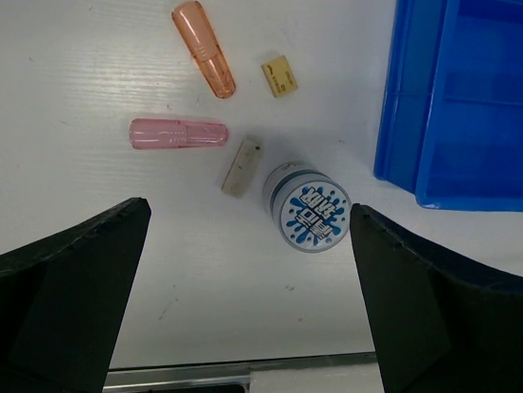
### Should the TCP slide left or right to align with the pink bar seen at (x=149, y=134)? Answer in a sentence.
For alignment with the pink bar seen at (x=149, y=134), the direction of travel is left.

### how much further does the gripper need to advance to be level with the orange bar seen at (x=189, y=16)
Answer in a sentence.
In the pointing direction, the distance still to close between the jaws and the orange bar seen at (x=189, y=16) is 0.211 metres.

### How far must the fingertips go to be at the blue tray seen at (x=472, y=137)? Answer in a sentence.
The distance separating the blue tray from the fingertips is 0.333 metres.

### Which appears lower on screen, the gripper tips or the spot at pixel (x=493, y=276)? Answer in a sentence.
The spot at pixel (x=493, y=276) is lower in the 2D image.

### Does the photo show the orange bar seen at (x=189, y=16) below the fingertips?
No.

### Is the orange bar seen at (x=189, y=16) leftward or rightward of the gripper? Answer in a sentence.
To grasp the orange bar seen at (x=189, y=16), the jaws have to slide left.

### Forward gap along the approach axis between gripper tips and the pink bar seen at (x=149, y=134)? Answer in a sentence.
The remaining forward travel before the fingers are even with the pink bar seen at (x=149, y=134) is 0.144 metres.

